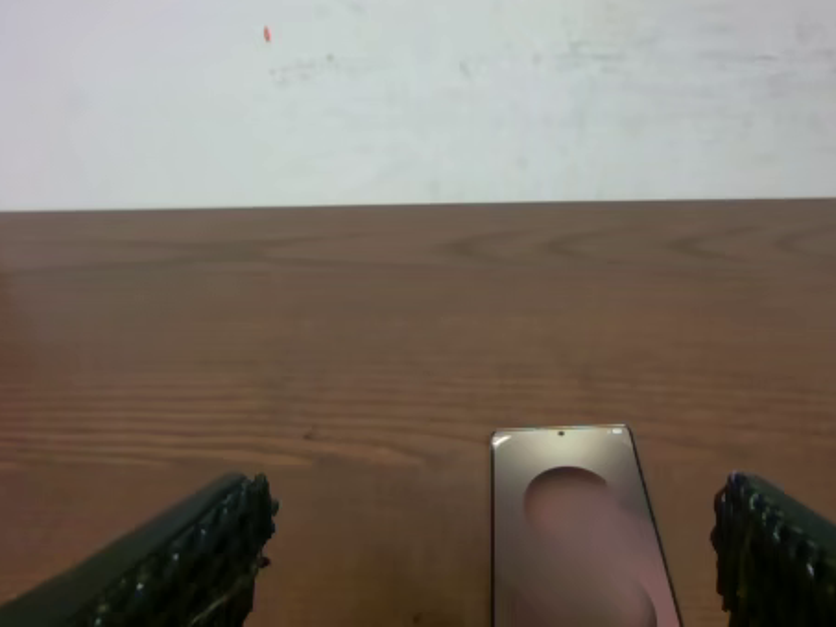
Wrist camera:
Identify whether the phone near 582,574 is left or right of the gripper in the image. For the phone near 582,574, it's right.
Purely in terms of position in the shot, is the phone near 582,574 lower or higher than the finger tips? The phone near 582,574 is lower in the shot.
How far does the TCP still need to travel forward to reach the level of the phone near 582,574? 116 mm forward.
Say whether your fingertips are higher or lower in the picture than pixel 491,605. The fingertips are higher in the picture.
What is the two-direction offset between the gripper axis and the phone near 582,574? It's 40 mm right and 160 mm down.
